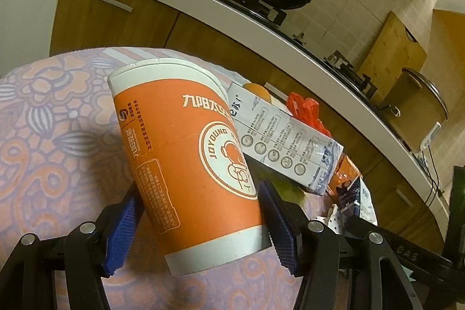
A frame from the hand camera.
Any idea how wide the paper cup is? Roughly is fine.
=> Roughly 0.06 m.
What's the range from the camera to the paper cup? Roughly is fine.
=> Roughly 0.09 m.
